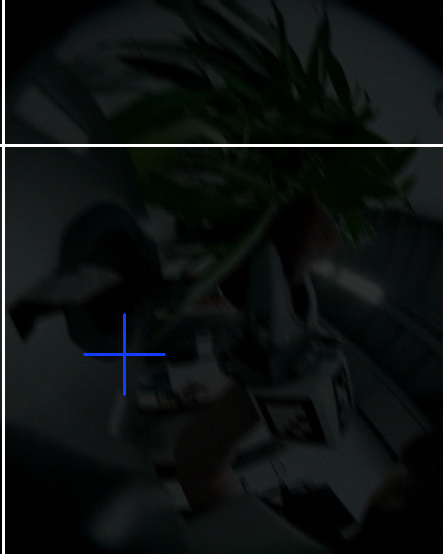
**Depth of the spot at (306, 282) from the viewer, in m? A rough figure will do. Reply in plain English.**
Measured from the camera, the spot at (306, 282) is 0.14 m away.

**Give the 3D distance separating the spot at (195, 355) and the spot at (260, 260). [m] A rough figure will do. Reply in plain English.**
The distance separating the spot at (195, 355) and the spot at (260, 260) is roughly 2.50 m.

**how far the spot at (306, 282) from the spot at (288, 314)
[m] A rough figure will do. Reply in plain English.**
The spot at (306, 282) and the spot at (288, 314) sit about 0.06 m from each other.

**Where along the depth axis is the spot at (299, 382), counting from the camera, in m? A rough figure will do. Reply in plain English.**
The camera is separated from the spot at (299, 382) by 0.09 m.

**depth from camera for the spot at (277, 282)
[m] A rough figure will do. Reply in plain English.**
From the lens, the spot at (277, 282) is about 0.12 m away.

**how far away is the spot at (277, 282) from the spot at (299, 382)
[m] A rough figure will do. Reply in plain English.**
The distance from the spot at (299, 382) to the spot at (277, 282) is 0.10 m.

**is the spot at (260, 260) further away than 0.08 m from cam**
yes

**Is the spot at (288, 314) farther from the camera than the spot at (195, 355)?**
no

